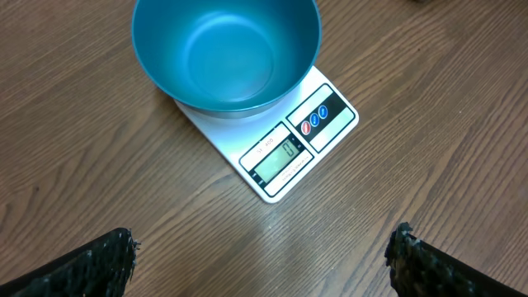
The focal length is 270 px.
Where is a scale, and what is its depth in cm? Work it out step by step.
Pixel: (274, 143)
Edges: (223, 155), (318, 69)
Size in the image = √((318 - 223)² + (155 - 69)²) = 128 px
Real size ≈ 15.2 cm
Depth = focal length × real size / size in the image = 270 × 15.2 / 128 = 32.1 cm
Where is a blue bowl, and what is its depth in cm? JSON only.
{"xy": [226, 50], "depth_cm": 29.7}
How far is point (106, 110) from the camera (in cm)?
31.4
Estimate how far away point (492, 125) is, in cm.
34.4
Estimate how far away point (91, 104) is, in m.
0.32
